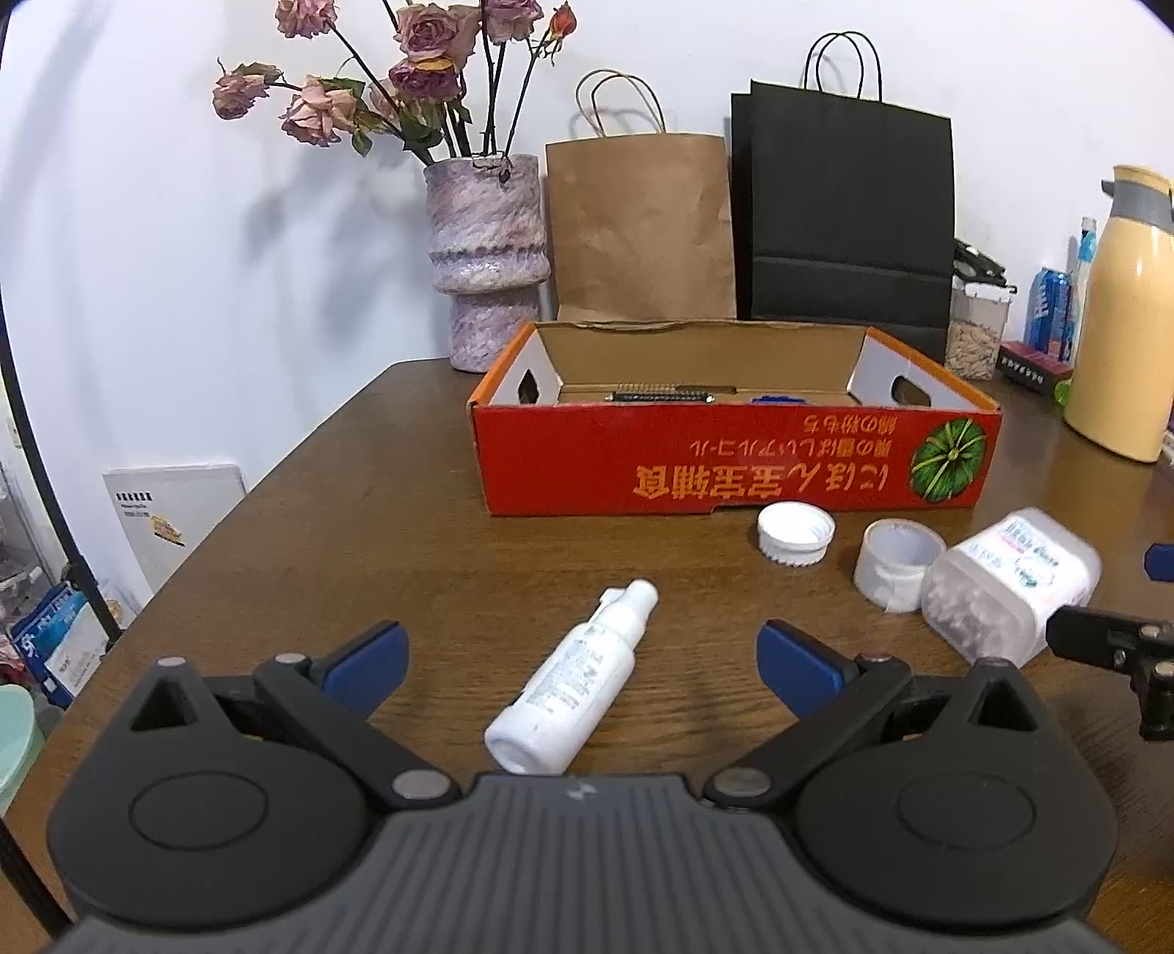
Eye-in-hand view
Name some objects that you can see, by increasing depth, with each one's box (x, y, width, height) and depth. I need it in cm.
white plastic bottle: [484, 580, 174, 195]; 16.6 cm
clear plastic container: [921, 509, 180, 157]; 17.6 cm
white bottle cap: [591, 580, 68, 70]; 21.2 cm
roll of clear tape: [854, 519, 93, 94]; 24.5 cm
white bottle cap: [757, 501, 78, 66]; 26.3 cm
red cardboard box: [469, 321, 533, 194]; 28.0 cm
dried pink rose: [281, 76, 76, 71]; 36.1 cm
dried pink rose: [389, 58, 71, 44]; 37.3 cm
dried pink rose: [212, 73, 56, 47]; 37.8 cm
black paper bag: [732, 57, 223, 303]; 47.8 cm
marbled ceramic vase: [424, 155, 126, 217]; 50.8 cm
clear plastic container: [945, 280, 68, 100]; 51.5 cm
brown paper bag: [547, 70, 189, 251]; 55.0 cm

